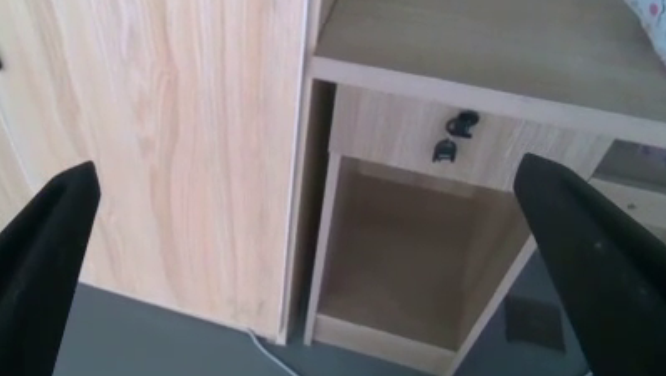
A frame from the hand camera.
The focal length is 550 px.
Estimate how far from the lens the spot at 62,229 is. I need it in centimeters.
10.1cm
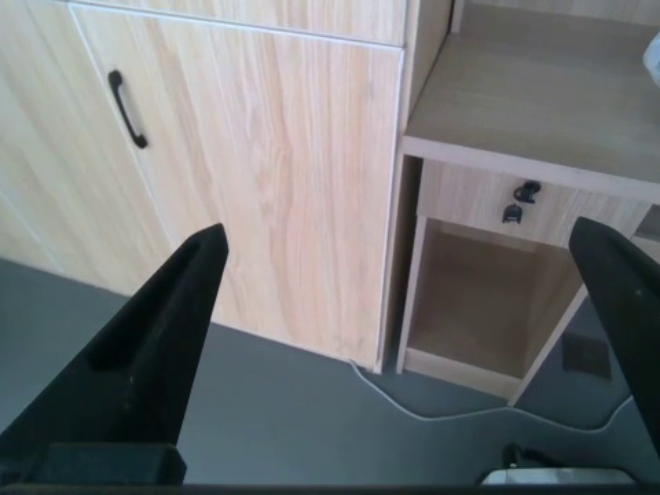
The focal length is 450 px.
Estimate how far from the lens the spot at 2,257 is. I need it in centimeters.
116.0cm
